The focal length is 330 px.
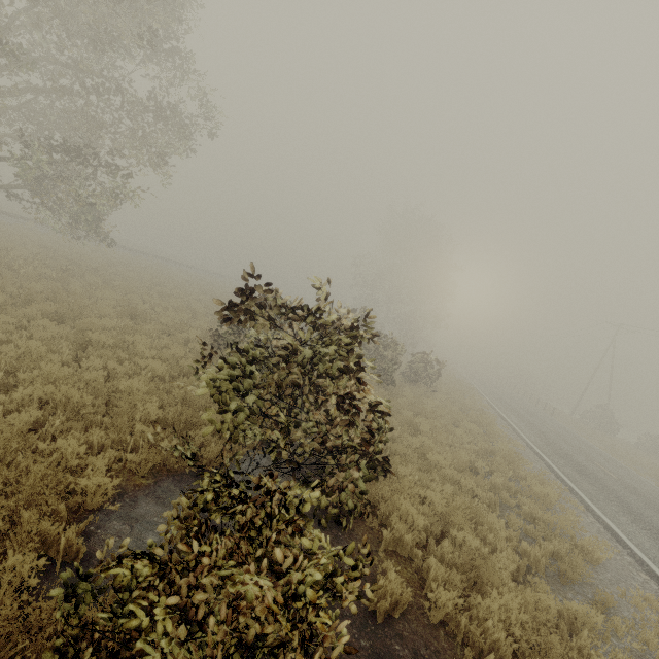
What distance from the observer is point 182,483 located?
5484mm

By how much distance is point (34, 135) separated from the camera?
1597 centimetres

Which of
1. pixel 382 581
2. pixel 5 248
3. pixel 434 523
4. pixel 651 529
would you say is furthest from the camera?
pixel 5 248

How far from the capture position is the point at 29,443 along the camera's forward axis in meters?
4.36

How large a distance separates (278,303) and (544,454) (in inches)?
631

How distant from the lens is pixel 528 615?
4848 millimetres

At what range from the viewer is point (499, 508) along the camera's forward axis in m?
8.59

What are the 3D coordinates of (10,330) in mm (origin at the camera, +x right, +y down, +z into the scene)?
(-7711, 12, 7973)

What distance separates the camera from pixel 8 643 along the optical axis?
2619mm

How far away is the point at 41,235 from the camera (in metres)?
24.5

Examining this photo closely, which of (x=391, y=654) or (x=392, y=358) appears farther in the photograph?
(x=392, y=358)

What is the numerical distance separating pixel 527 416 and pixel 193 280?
1244 inches

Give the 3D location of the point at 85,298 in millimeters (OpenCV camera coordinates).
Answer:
(-9181, -1184, 12422)

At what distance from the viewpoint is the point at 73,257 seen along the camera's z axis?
18.9 metres

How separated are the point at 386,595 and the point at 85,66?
60.2 feet

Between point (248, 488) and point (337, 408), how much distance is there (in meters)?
2.09

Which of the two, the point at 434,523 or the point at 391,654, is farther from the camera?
the point at 434,523

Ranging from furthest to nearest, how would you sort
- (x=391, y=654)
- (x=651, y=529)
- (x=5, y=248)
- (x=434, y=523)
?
(x=5, y=248)
(x=651, y=529)
(x=434, y=523)
(x=391, y=654)

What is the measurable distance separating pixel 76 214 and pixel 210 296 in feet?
35.3

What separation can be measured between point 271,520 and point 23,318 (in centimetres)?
1020

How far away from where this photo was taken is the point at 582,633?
15.5 ft

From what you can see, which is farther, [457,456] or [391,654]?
[457,456]
